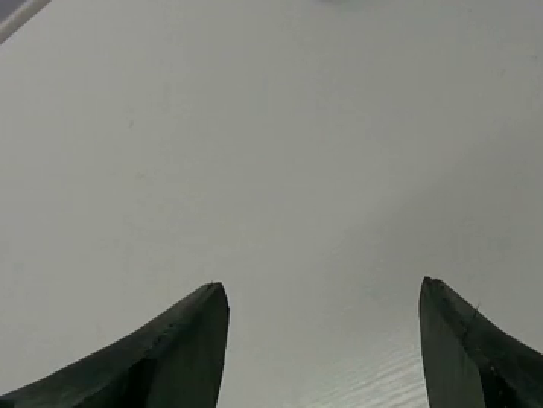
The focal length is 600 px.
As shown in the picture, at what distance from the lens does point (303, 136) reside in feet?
1.309

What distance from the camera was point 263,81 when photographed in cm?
42.9

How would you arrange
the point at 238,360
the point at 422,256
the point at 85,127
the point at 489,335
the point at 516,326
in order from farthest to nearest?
the point at 85,127 → the point at 238,360 → the point at 422,256 → the point at 516,326 → the point at 489,335

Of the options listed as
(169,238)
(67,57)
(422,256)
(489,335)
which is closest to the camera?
(489,335)

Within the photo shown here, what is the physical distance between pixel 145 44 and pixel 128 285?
0.198 m

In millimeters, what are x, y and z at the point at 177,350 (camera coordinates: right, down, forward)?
(-16, 25, 106)

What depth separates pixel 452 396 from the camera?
10.3 centimetres

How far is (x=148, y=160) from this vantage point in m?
0.469

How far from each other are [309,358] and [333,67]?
0.619ft

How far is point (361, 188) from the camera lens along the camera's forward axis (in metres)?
0.366

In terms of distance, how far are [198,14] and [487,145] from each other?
10.32 inches

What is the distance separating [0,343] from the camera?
0.512 m

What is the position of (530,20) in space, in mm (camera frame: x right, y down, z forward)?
(150, -107, 335)

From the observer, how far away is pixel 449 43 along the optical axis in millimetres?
360

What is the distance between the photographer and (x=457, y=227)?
0.329m

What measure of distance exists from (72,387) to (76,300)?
0.409 m

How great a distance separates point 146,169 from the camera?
1.535ft

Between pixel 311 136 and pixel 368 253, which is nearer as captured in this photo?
pixel 368 253

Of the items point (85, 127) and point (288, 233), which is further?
point (85, 127)

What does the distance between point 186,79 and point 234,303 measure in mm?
180

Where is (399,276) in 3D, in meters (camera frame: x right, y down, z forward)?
(0.074, 0.041, 0.339)

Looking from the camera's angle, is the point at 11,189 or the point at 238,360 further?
the point at 11,189

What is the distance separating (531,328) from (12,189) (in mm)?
450
